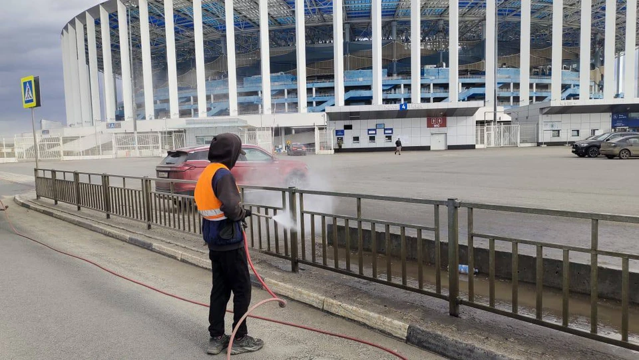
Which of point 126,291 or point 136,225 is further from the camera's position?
point 136,225

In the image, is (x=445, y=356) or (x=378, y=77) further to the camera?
(x=378, y=77)

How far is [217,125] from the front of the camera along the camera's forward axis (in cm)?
4588

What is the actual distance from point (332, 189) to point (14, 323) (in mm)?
9901

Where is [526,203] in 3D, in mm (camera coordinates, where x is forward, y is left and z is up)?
(9352, -4645, -531)

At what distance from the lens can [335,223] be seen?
4.82 m

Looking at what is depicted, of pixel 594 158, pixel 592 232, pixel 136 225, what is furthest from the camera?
pixel 594 158

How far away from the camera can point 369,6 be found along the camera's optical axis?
6638 cm

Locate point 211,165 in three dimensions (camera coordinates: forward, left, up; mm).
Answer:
(3373, 877, 121)

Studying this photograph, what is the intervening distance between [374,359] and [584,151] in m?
27.5

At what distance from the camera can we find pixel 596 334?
301cm

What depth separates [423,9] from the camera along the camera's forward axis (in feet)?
220

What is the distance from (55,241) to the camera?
785cm

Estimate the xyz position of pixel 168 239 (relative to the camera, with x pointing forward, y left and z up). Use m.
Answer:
(7.44, 2.71, -1.05)

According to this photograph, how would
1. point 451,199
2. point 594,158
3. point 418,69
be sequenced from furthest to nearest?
point 418,69 > point 594,158 > point 451,199

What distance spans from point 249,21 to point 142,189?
226ft

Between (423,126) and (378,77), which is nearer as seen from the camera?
(423,126)

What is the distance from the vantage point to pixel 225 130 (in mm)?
43938

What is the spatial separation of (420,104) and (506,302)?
38.4m

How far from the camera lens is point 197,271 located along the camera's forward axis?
5891 mm

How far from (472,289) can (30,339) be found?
13.2 ft

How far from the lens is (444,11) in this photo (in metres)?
67.8

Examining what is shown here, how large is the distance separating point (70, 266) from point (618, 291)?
710cm
